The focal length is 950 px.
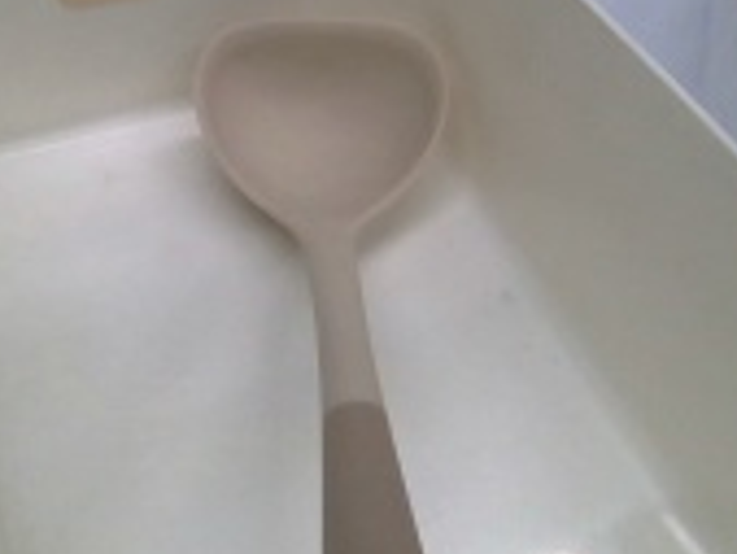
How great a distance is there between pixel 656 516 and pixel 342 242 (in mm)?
118

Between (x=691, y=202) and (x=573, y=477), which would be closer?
(x=691, y=202)

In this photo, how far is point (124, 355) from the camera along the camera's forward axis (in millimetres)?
287

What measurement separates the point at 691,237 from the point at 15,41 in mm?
216

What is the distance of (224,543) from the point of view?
0.26 metres

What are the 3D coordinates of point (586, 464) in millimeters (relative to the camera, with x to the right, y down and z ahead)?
(62, 54, 290)

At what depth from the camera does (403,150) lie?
1.074 feet

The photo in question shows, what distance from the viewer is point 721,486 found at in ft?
0.89

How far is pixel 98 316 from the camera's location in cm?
29.3

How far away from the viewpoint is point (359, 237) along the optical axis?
329mm

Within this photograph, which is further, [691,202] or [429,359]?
[429,359]

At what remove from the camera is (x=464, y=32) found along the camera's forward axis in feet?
1.07

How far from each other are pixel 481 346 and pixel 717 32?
0.21m

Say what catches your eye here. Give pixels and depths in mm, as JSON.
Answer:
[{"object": "bin", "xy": [647, 128], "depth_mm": 265}]

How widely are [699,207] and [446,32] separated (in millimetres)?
119

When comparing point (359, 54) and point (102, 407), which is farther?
point (359, 54)

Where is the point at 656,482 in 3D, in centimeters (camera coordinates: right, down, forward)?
(8.2, 5.8, 28.9)

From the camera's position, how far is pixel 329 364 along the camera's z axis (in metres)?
0.23
